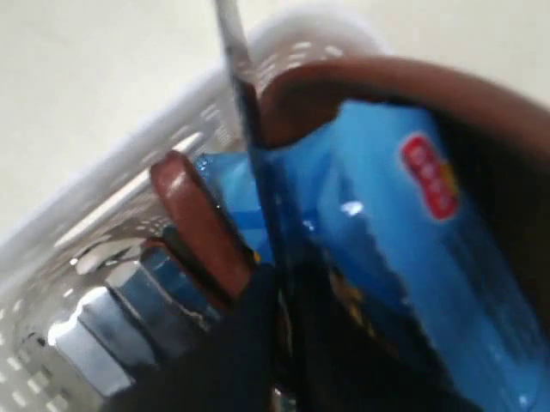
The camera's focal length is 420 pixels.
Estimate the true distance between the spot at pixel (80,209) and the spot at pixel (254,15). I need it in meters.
0.109 meters
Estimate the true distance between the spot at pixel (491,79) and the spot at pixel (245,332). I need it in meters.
0.162 meters
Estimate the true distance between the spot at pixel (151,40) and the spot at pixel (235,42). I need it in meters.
0.034 meters
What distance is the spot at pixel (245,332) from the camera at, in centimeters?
8.0 centimeters
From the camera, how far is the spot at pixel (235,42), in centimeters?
17.7 centimeters
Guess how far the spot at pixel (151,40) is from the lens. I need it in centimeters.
17.6 centimeters
